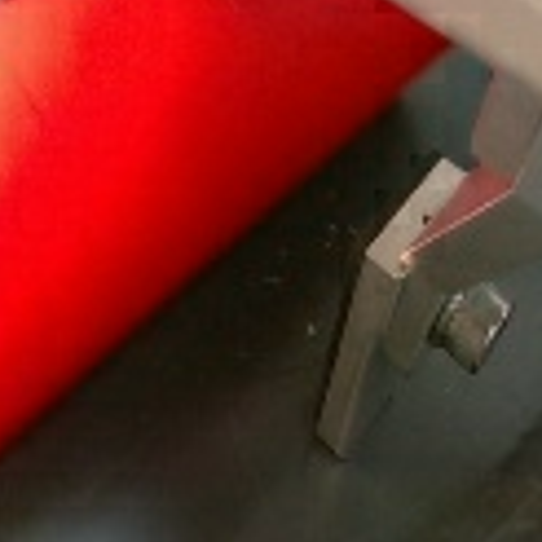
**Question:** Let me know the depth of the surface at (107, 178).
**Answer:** Roughly 0.108 metres.

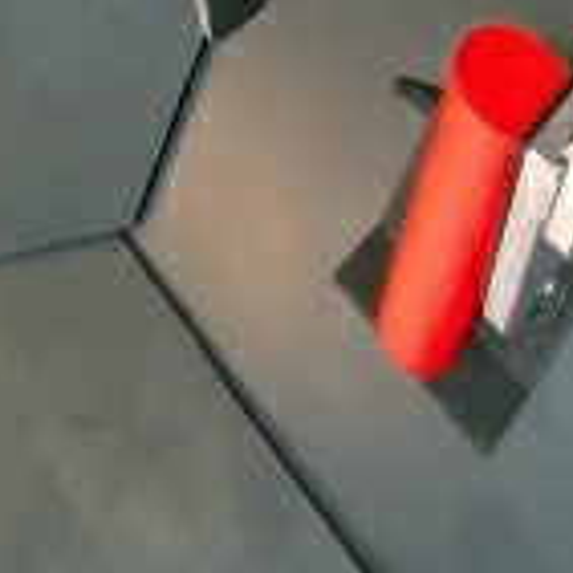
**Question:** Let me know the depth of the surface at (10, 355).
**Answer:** Roughly 0.499 metres.

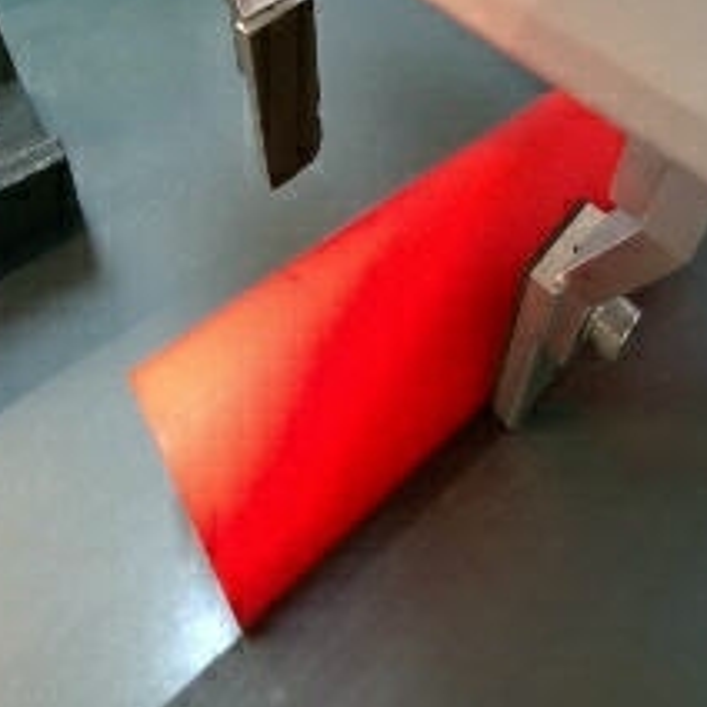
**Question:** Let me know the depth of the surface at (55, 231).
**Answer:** Roughly 0.197 metres.

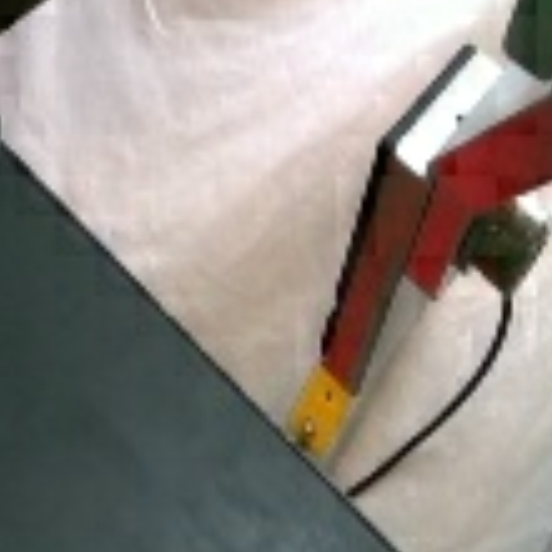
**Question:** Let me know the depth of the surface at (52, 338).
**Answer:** Roughly 0.538 metres.

